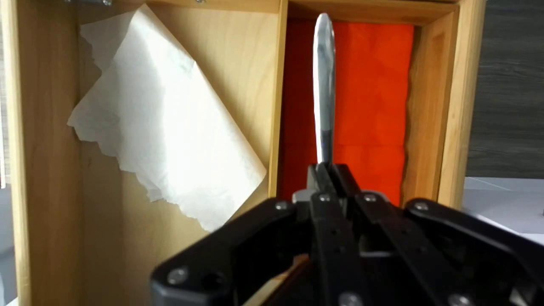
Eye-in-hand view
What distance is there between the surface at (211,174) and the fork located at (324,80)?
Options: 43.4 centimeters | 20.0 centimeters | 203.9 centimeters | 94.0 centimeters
20.0 centimeters
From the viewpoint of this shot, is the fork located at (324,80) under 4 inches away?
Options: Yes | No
No
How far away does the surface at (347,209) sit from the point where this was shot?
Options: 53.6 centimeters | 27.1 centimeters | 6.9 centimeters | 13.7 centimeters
13.7 centimeters
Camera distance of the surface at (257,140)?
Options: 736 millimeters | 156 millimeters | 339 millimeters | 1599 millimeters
339 millimeters
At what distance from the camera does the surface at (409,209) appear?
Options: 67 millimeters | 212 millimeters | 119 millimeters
119 millimeters
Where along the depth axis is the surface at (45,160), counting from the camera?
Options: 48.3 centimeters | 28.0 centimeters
28.0 centimeters
